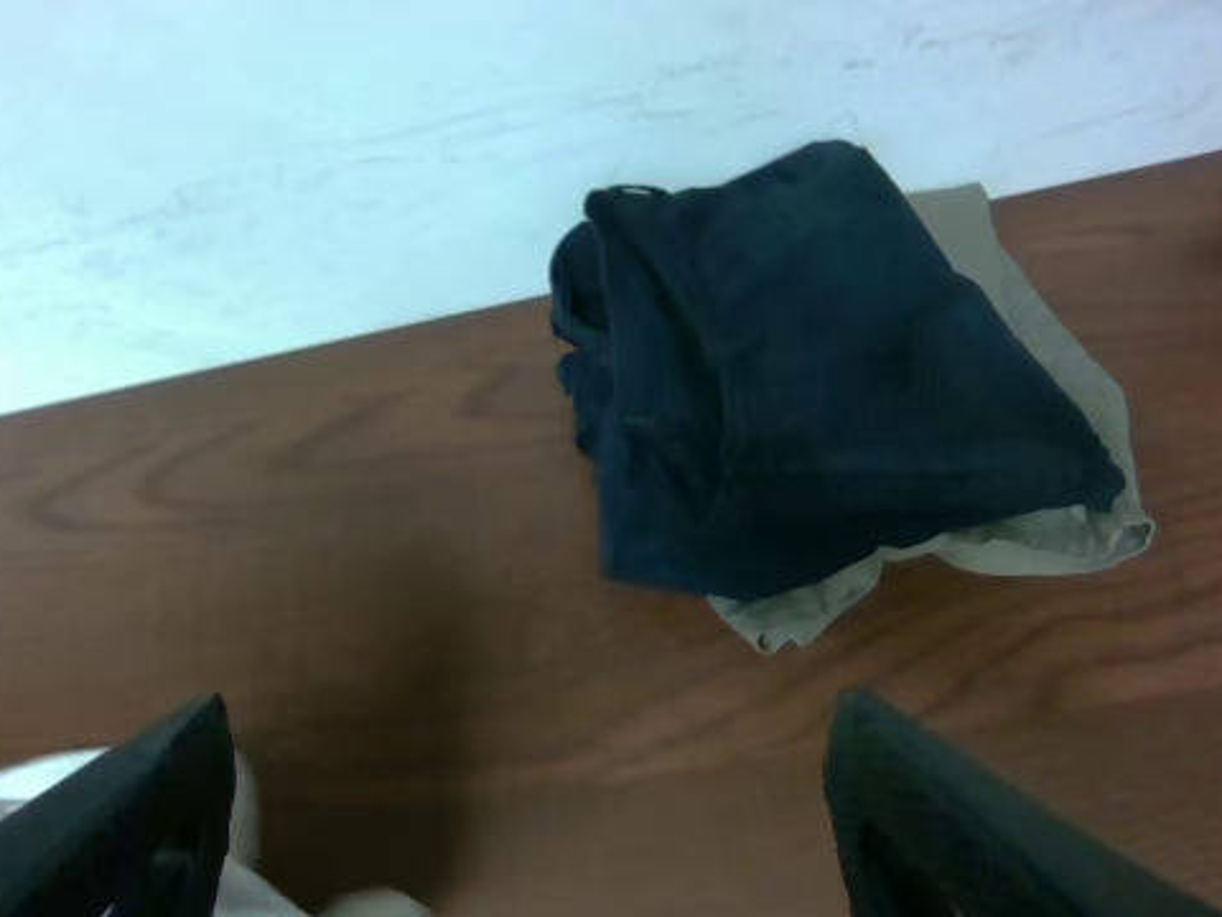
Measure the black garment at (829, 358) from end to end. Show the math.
True span ≈ 23.2 cm
Edge pixels: (580, 418), (996, 318)
Span in the image = √((996 - 580)² + (418 - 318)²) = 428 px
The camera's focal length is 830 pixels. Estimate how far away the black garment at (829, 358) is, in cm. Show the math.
Distance = focal length × true span / span in the image = 830 × 23.2 / 428 = 45.0 cm
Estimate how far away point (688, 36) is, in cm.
46.4
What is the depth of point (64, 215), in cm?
52.3
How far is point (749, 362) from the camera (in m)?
0.458
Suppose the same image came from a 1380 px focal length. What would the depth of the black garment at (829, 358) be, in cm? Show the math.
Distance = focal length × true span / span in the image = 1380 × 23.2 / 428 = 74.8 cm
